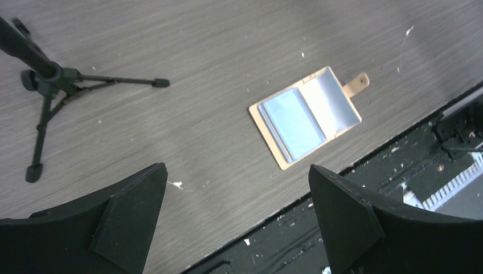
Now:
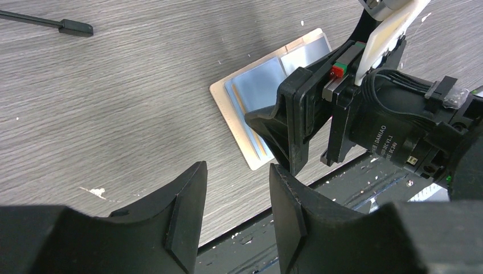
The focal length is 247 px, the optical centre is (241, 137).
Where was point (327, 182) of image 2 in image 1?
[353, 171]
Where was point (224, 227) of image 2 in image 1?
[270, 210]
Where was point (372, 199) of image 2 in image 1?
[402, 184]
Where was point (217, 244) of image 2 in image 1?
[266, 225]
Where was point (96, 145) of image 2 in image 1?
[175, 152]
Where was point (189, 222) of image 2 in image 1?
on the gripper
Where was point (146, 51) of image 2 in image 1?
[200, 90]
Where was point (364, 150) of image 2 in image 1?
[383, 141]
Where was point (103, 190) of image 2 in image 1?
[181, 183]
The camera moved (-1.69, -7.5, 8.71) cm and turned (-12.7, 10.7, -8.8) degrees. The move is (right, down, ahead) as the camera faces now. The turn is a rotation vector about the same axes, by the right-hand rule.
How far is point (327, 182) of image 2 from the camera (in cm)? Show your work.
In image 1: (353, 171)
Lens distortion: small
With the camera's turn undone = (353, 171) rotated by (12.7, -10.7, 8.8) degrees = (298, 128)
Shift in y = 128 - 182 = -54 px
Pixels from centre = 128 - 137 = -9 px
Depth = (focal length * move down - pixels from centre * move ahead) / shift = (247 * (-7.5) - (-9) * 8.71) / (-54) = (-1852.5 - (-78.39)) / (-54) = -1774.11 / (-54) = 32.9 cm
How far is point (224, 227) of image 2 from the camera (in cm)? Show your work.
In image 1: (270, 210)
Lens distortion: small
With the camera's turn undone = (270, 210) rotated by (12.7, -10.7, 8.8) degrees = (217, 153)
Shift in y = 153 - 227 = -74 px
Pixels from centre = 153 - 137 = 16 px
Depth = (focal length * move down - pixels from centre * move ahead) / shift = (247 * (-7.5) - 16 * 8.71) / (-74) = (-1852.5 - 139.36) / (-74) = -1991.86 / (-74) = 26.9 cm
